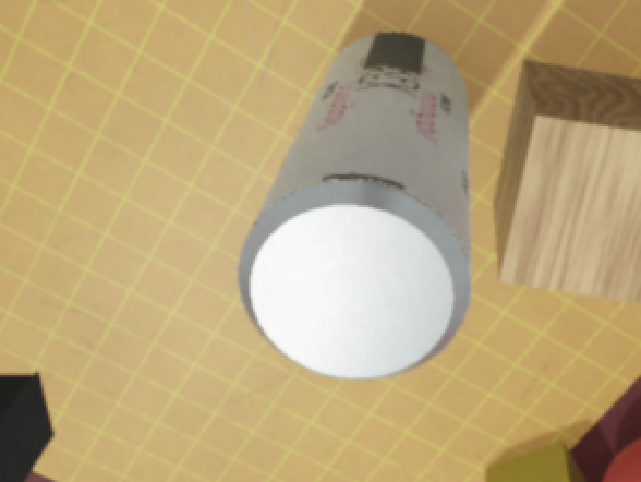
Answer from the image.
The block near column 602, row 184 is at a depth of 10 inches.
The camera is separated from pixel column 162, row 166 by 13 inches.
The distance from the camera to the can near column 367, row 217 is 7 inches.
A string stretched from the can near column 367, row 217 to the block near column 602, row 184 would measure 4 inches.
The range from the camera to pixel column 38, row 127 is 13 inches.
